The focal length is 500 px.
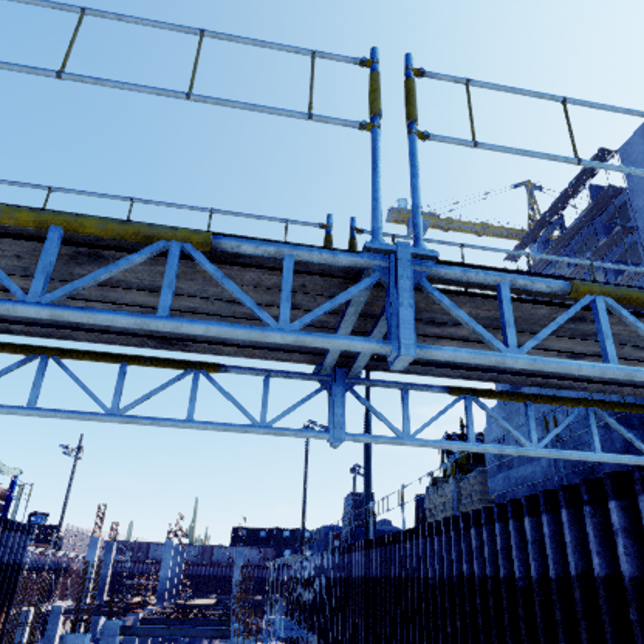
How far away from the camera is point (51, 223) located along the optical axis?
210 cm

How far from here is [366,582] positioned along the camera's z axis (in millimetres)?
16831

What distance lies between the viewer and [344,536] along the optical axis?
80.3ft

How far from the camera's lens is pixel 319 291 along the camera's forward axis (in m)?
2.67

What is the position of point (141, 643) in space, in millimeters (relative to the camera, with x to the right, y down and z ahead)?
(-10176, 18172, 26577)

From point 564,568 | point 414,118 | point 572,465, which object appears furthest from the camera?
point 572,465

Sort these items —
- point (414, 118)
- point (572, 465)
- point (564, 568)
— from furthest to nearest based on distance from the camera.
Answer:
point (572, 465) > point (564, 568) > point (414, 118)

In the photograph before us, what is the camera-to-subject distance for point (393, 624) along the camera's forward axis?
1334cm

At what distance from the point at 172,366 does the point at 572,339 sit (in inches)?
103

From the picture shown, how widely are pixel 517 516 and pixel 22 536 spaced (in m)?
16.2

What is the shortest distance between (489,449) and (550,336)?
37.6 inches

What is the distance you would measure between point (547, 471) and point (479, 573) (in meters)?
2.45

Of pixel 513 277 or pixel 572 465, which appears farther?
pixel 572 465

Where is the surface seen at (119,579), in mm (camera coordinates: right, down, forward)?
(-24187, 30981, 56981)

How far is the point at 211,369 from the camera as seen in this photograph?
11.3ft

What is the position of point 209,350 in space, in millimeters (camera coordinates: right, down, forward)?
(-769, 208, 3384)

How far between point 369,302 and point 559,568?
6.49m

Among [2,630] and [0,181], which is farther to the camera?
[2,630]

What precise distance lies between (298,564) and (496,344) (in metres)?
35.9

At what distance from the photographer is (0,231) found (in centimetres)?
233

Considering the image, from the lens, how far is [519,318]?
111 inches

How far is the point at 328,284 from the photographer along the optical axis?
8.53 feet

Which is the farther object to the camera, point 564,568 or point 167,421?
point 564,568
